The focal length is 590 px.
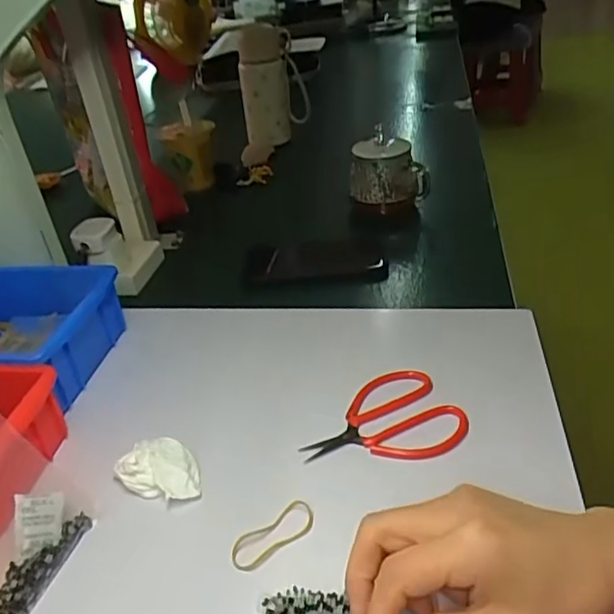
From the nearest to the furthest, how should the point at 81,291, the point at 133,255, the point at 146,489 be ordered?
the point at 146,489
the point at 81,291
the point at 133,255

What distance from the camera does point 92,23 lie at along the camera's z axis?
2.049ft

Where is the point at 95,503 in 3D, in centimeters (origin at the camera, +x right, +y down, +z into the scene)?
(-14.0, 13.0, 39.1)

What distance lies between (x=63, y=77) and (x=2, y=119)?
1.114ft

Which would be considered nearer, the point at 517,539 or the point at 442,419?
the point at 517,539

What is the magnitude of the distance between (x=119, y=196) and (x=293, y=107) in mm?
456

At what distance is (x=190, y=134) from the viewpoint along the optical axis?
2.854ft

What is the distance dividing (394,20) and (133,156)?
4.938 feet

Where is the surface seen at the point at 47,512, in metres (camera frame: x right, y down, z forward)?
(-0.159, 0.126, 0.363)

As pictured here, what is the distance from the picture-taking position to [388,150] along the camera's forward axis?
0.746 metres

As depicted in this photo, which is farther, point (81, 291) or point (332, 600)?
point (81, 291)

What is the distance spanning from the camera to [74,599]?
13.81 inches

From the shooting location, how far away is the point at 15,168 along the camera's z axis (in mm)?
505

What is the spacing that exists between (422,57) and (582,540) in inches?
61.31

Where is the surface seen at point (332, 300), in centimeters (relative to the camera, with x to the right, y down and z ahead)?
(2.9, -0.8, 67.1)

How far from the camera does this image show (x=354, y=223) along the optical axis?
79.7 cm

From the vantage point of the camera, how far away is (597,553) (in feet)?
0.903

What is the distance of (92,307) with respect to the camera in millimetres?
508

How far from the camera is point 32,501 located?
0.361m

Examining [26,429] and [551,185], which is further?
[551,185]

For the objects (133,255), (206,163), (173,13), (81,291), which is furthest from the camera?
(173,13)

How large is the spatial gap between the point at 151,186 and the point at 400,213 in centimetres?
32.4

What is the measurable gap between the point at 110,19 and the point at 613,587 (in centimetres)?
68.1
